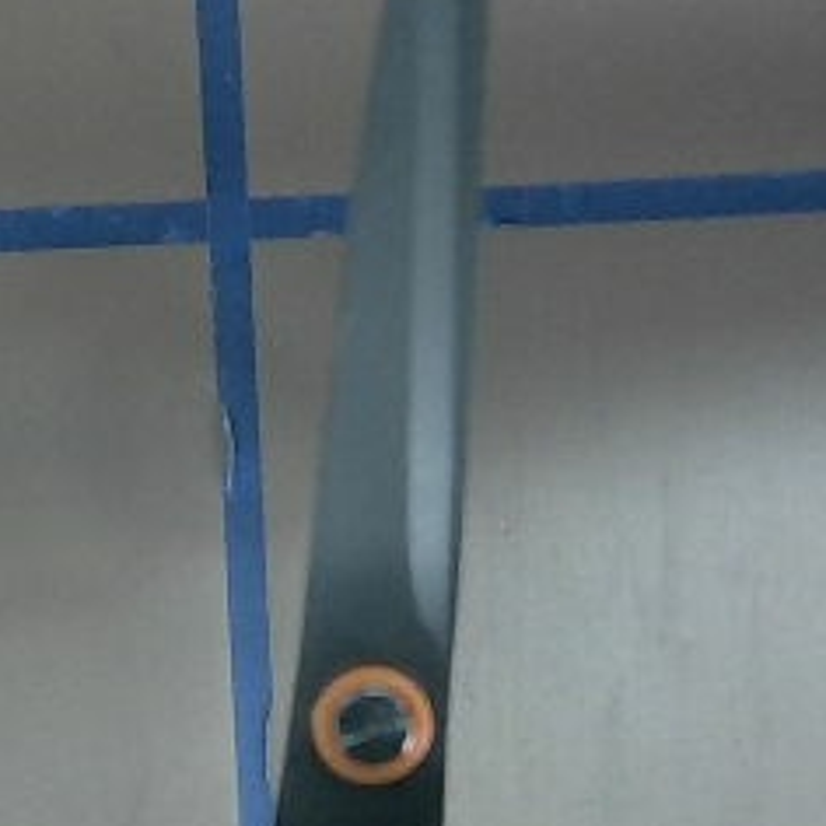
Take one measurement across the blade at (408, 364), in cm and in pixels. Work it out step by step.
True size ≈ 1.2 cm
Edge pixels: (336, 361), (466, 368)
Apparent size = sqrt((466 - 336)^2 + (368 - 361)^2) = 130 px
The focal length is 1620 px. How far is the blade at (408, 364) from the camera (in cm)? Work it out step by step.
Distance from the camera = focal length * true size / apparent size = 1620 * 1.2 / 130 = 15.0 cm
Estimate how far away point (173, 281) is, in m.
0.39
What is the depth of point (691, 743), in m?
0.41
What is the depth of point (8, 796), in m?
0.41
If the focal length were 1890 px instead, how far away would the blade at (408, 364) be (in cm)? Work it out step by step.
Distance from the camera = focal length * true size / apparent size = 1890 * 1.2 / 130 = 17.4 cm
